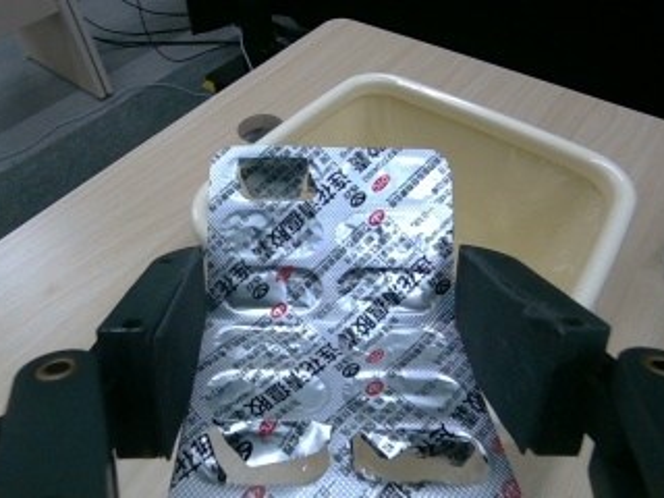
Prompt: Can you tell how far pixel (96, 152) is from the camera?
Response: Roughly 4.6 feet from the viewpoint.

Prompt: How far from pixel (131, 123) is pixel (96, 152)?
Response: That's roughly 0.6 feet.

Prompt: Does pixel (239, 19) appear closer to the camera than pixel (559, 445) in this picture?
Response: no

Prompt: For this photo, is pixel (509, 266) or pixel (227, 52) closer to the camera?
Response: Pixel (509, 266) is nearer the lens.

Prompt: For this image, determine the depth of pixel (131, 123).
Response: It's roughly 4.9 feet from the lens.

